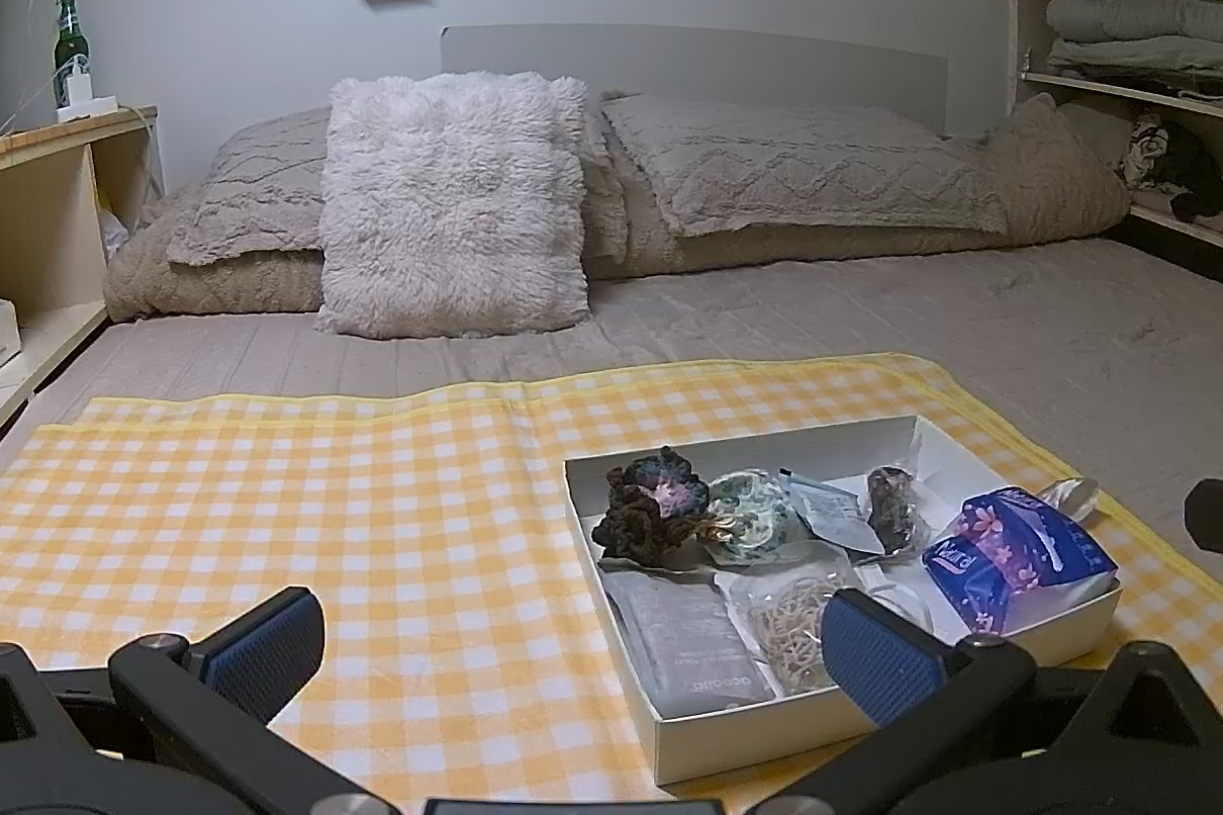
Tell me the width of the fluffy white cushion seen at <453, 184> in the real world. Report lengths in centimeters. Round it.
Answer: I'd estimate 35 centimeters.
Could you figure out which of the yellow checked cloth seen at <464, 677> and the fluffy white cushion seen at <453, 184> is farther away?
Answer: The fluffy white cushion lies farther out.
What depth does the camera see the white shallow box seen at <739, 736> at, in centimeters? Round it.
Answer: I'd estimate 34 centimeters.
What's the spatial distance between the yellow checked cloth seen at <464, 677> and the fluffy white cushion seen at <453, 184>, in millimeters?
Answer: About 687 millimeters.
